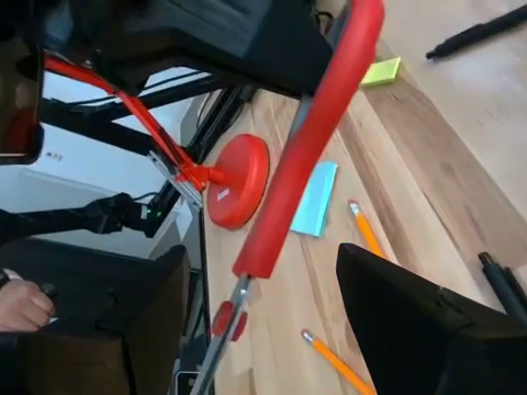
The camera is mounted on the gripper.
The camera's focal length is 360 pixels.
Q: Suppose the gripper picks items starting from the bottom of the frame and working up. Which of the tiny yellow block at <381, 75> or the orange pencil at <347, 372> does it pick second?
a) the orange pencil
b) the tiny yellow block
A: b
Q: Imagine wiping the image blank with a sideways stroke beginning at the right border. Does the orange pencil at <347, 372> vanish ahead of the centre point?
a) no
b) yes
A: b
